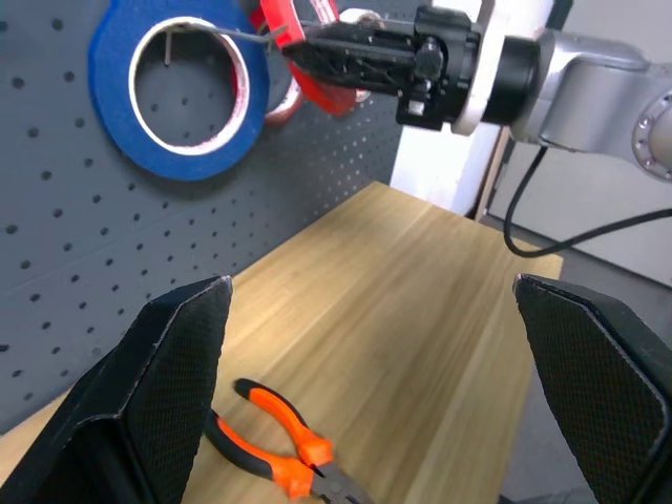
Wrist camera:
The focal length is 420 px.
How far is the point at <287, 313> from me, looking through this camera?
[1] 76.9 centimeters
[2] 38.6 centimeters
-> [2]
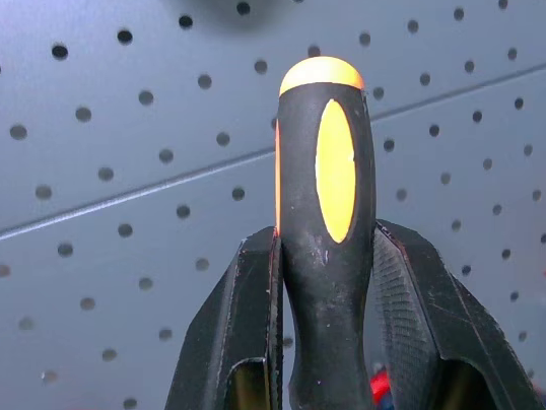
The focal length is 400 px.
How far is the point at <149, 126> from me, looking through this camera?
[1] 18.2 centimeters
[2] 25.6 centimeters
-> [1]
